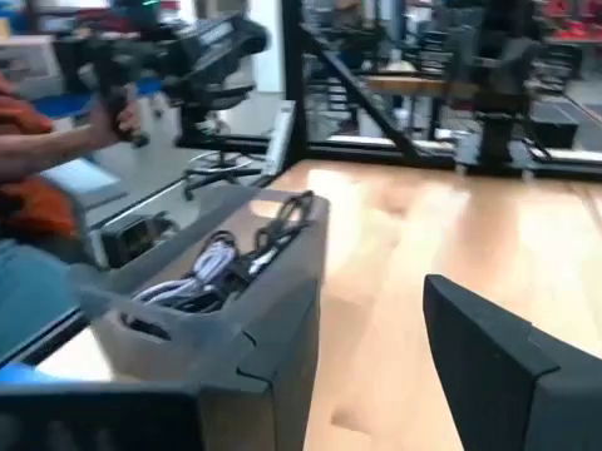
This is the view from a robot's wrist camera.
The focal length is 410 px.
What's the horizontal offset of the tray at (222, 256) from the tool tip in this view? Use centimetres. left by 11.9cm
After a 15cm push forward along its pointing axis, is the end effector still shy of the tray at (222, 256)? yep
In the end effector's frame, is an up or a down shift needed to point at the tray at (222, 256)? down
